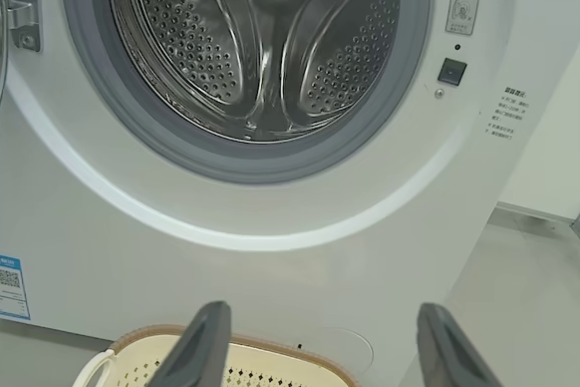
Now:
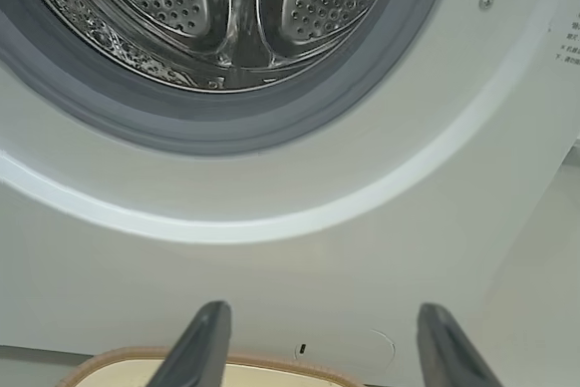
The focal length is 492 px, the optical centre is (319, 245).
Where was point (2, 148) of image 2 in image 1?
[95, 167]
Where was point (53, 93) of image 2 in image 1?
[141, 131]
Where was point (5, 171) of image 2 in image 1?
[95, 183]
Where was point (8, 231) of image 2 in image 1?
[86, 230]
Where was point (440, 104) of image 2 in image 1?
[409, 158]
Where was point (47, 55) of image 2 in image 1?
[142, 105]
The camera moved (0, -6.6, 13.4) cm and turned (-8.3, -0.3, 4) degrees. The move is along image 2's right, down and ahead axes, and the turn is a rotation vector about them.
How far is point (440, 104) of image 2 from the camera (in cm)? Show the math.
In image 1: (409, 158)
Lens distortion: small
With the camera's turn undone = (409, 158) rotated by (8.3, 0.3, -4) degrees = (406, 75)
Parallax in x = 406 - 440 = -34 px
Pixels from centre = 406 - 319 = 87 px
Depth = (focal length * move right - pixels from centre * move ahead) / parallax = (492 * 0 - 87 * 13.4) / (-34) = (0 - 1165.8) / (-34) = -1165.8 / (-34) = 34.3 cm
